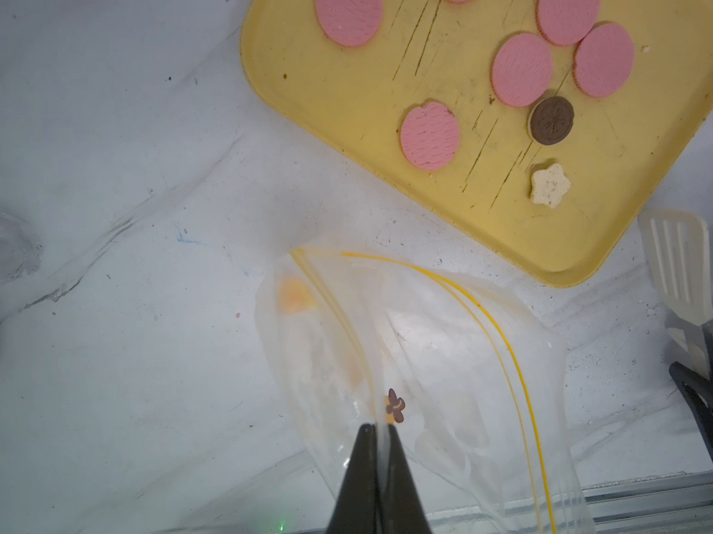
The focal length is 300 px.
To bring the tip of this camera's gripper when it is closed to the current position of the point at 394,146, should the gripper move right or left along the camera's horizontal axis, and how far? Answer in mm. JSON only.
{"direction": "right", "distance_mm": 24}

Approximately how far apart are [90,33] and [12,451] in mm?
325

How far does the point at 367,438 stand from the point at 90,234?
250mm

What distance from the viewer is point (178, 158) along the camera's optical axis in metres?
0.212

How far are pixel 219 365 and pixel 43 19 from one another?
0.241 metres

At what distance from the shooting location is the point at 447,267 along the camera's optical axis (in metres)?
0.244

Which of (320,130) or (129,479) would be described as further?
(129,479)

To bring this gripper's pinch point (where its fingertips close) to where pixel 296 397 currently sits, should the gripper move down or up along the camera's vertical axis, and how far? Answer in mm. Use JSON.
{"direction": "down", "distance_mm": 50}

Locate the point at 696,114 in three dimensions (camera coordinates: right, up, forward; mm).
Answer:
(252, 107, 213)

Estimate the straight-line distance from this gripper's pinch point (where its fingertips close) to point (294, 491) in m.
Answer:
0.260

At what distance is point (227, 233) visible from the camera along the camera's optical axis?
8.93 inches

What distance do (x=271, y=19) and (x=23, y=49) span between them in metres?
0.154

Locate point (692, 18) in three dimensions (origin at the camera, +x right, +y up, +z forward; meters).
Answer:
(0.233, 0.162, 0.198)

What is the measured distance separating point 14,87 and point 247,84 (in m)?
0.146

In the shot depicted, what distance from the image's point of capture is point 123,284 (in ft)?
0.768

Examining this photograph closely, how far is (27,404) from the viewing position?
0.258m

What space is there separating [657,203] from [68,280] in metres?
0.464

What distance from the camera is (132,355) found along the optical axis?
0.820 feet

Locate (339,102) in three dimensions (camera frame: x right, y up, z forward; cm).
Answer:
(-1.1, 10.5, 20.4)

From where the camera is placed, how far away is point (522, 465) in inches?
11.56

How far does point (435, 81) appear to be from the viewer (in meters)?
0.203

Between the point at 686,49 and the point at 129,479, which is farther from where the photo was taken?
the point at 129,479

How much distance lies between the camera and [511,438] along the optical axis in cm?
28.4

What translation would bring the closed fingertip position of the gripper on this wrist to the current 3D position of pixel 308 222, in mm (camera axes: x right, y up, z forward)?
(-39, 82, 133)

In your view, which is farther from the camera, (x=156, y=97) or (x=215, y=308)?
(x=215, y=308)
